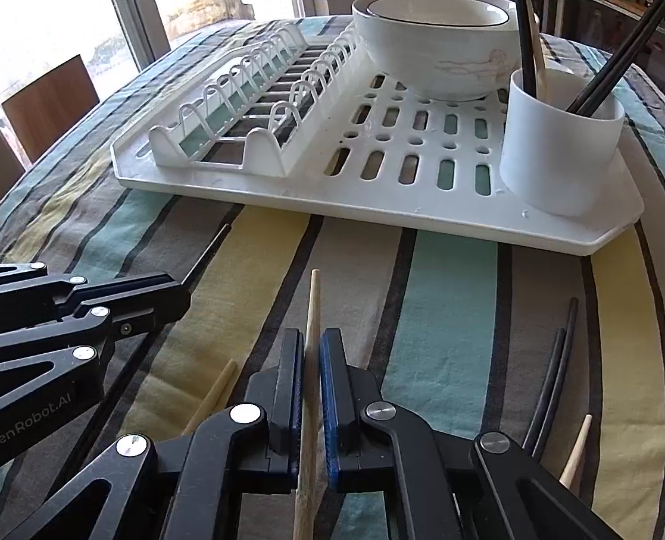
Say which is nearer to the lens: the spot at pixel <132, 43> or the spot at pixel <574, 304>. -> the spot at pixel <574, 304>
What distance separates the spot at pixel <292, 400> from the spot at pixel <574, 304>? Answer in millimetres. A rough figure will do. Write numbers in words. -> one hundred forty-five millimetres
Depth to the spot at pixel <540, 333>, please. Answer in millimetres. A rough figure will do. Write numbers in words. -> one hundred forty-eight millimetres
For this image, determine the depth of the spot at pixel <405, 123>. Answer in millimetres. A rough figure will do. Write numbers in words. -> two hundred forty-seven millimetres
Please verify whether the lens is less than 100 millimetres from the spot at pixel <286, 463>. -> yes
